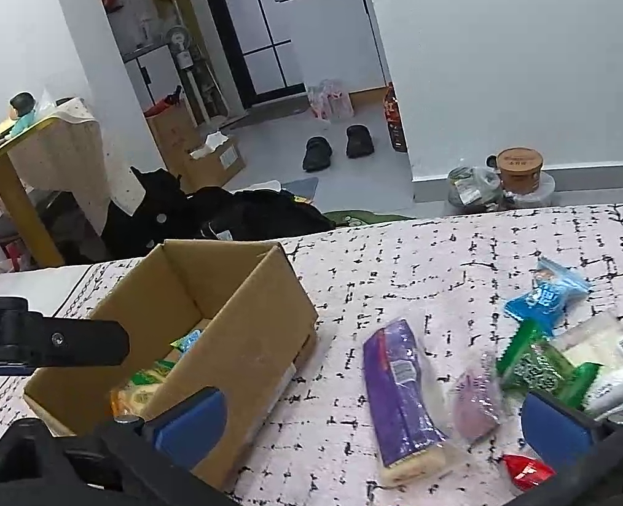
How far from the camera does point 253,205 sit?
4.304 feet

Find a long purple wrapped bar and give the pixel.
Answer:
(403, 392)

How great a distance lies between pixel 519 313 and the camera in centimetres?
31.1

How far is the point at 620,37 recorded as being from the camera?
3.170ft

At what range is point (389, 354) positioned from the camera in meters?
0.31

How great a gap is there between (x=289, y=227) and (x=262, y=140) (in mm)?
1429

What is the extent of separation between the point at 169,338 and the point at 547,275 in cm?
35.5

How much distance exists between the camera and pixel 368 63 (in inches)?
95.92

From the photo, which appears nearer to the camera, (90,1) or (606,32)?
(606,32)

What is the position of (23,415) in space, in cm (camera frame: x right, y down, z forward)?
(-35.4, 18.4, 44.8)

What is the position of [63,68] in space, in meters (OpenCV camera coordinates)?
(-1.036, -0.757, 1.580)

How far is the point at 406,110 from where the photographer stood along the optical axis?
134.2 centimetres

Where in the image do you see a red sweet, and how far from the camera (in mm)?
(526, 470), 196 mm

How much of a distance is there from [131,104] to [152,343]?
5.634 feet

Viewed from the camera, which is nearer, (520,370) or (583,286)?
(520,370)

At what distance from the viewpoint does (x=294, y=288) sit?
0.36 m

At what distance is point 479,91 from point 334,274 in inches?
40.35

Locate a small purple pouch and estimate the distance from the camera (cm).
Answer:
[474, 400], 24.6 cm

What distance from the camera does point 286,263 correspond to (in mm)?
354

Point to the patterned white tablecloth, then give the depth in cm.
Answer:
(421, 269), 41.9 cm

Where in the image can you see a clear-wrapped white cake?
(614, 352)

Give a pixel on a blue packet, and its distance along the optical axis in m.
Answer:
(544,294), 0.304 m
